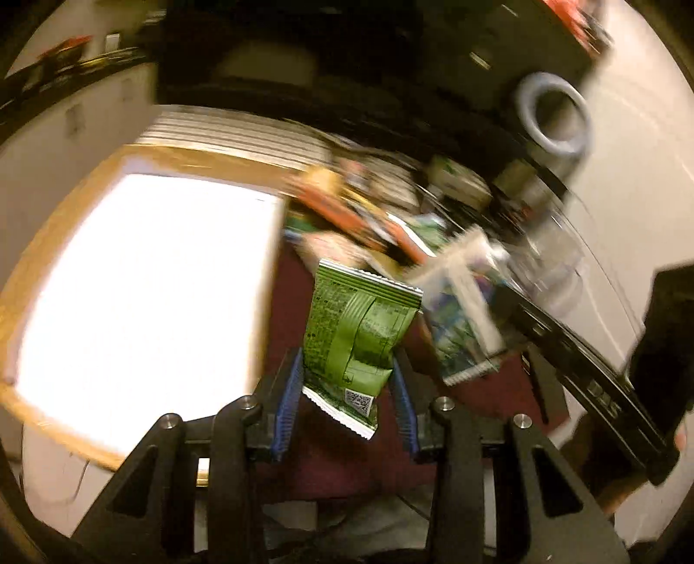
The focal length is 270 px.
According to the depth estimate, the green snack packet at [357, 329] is 11.3 cm from the camera.
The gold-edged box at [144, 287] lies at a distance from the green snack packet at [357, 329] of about 18.6 cm.
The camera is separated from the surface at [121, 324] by 15.2 cm.
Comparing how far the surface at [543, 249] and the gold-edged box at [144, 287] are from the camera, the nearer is the gold-edged box at [144, 287].
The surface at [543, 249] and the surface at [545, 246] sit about 0.8 cm from each other.
